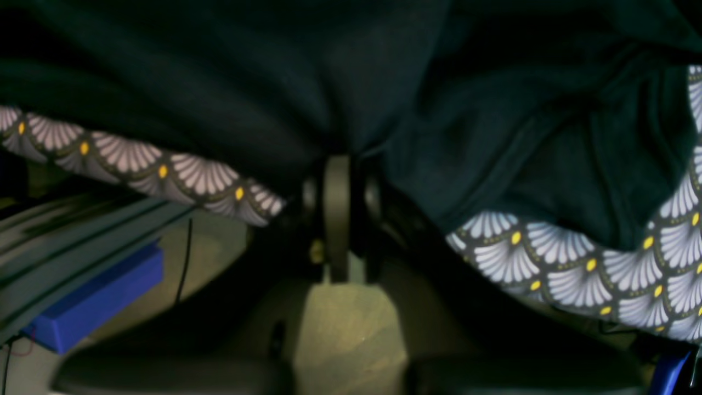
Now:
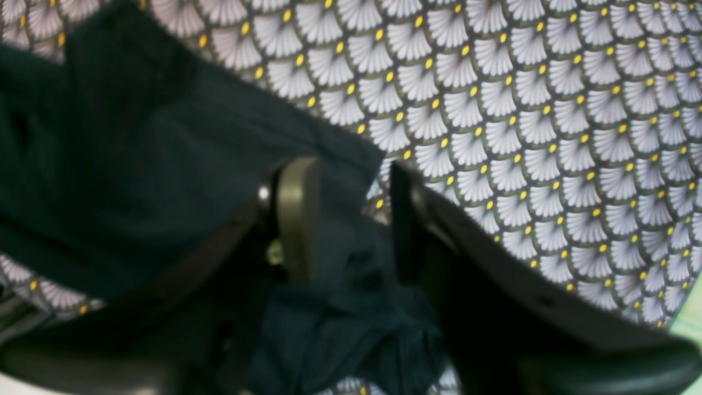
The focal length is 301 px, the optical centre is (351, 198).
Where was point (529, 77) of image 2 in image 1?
out of view
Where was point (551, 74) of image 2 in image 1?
out of view
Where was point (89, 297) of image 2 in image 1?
[89, 132]
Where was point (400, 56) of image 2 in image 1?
out of view
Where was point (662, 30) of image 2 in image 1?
out of view
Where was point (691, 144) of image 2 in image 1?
out of view
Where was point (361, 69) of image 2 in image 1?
out of view
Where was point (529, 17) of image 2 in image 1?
out of view
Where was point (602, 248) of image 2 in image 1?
out of view
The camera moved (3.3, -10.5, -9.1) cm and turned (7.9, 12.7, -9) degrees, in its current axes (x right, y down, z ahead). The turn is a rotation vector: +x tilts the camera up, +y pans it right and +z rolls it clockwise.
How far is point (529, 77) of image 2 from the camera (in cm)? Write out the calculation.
In image 1: out of view, so can't triangulate
Depth by eye ≈ 21.1 cm
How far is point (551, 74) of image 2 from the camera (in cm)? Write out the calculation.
In image 1: out of view, so can't triangulate
Depth by eye ≈ 21.1 cm
